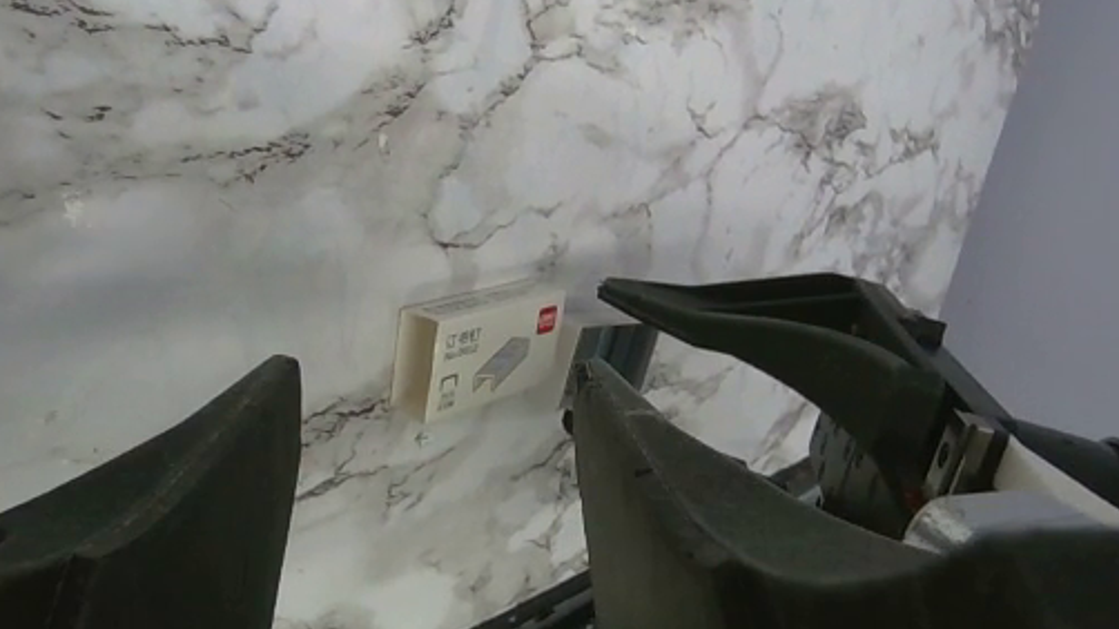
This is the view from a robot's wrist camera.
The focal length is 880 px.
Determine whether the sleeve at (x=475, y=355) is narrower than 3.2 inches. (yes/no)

yes

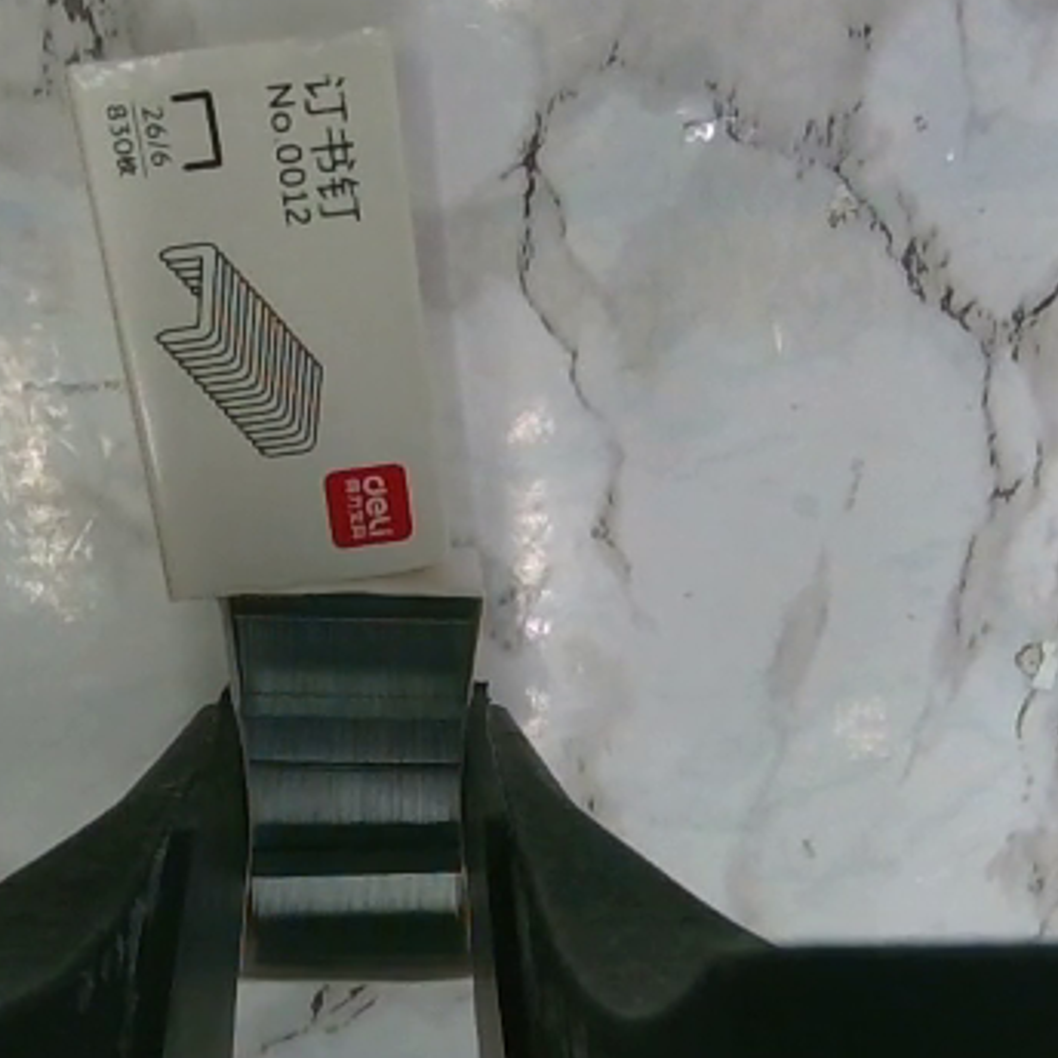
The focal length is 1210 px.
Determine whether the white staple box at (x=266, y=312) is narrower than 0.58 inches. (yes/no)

no

